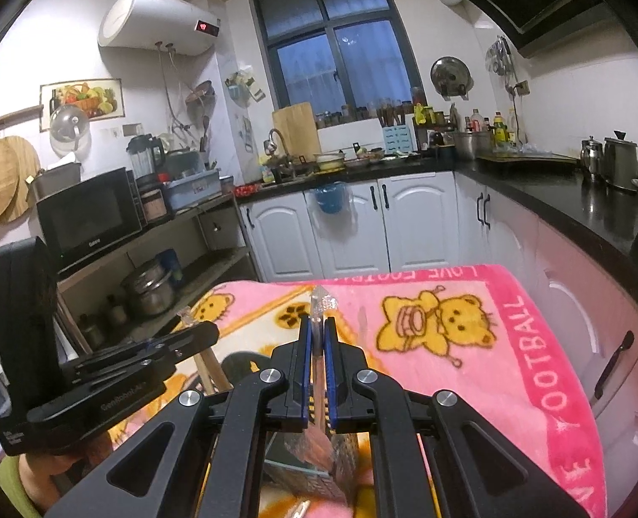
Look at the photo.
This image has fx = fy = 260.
Pixel (x=296, y=112) or pixel (x=203, y=365): which one is nearer the camera? Answer in a sentence.
Answer:
It's pixel (x=203, y=365).
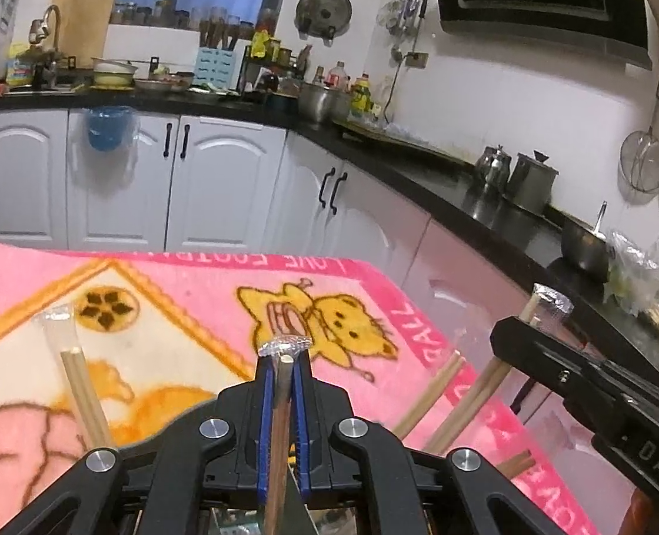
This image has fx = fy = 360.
Pixel (x=263, y=456) or pixel (x=389, y=336): which one is nearer the camera? Answer in a sentence.
Answer:
It's pixel (x=263, y=456).
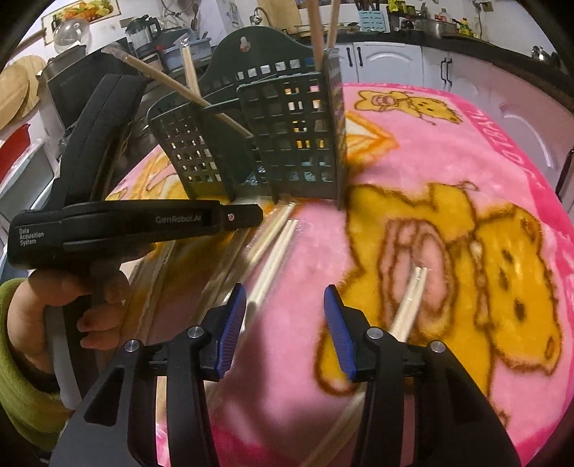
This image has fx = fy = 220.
Pixel (x=252, y=113) or pixel (x=112, y=227): which one is nearer the camera? Answer in a sentence.
Answer:
It's pixel (x=112, y=227).
